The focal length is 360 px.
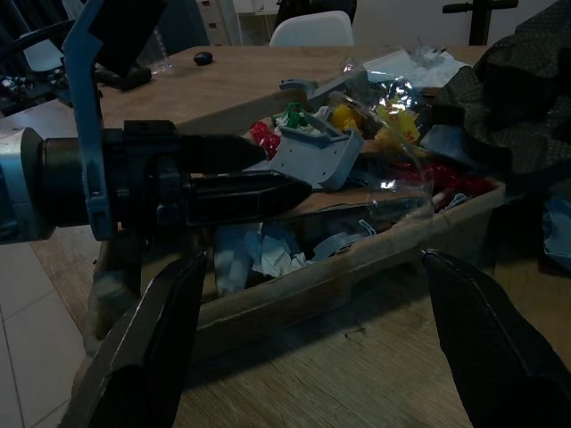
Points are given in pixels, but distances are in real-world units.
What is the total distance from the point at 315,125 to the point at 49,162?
182mm

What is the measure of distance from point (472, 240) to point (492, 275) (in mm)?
22

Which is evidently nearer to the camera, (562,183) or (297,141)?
(562,183)

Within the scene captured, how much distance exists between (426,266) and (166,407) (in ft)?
0.250

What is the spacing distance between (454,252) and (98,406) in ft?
0.634

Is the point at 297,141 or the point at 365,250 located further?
the point at 297,141

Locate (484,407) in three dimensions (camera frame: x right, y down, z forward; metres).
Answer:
(0.041, 0.041, 0.074)

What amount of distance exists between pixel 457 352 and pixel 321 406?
98mm

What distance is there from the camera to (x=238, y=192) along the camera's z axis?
0.179 metres

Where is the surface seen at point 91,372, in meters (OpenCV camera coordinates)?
(-0.034, 0.028, 0.063)

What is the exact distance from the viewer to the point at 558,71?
0.179 meters

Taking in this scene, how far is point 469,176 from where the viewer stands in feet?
0.683

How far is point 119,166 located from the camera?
0.168 meters

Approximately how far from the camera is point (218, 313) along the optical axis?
0.156 m

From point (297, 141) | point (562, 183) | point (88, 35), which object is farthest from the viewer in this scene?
point (297, 141)

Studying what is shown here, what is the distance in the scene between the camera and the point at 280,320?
0.598 ft

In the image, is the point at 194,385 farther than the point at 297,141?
No

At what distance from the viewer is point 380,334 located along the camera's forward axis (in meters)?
0.186

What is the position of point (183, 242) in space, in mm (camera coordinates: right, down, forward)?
(-52, 16, 184)

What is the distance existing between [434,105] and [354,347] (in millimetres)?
148

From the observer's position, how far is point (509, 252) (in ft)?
0.674

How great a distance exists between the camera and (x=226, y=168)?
24.3cm

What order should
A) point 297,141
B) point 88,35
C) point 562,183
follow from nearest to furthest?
point 88,35
point 562,183
point 297,141
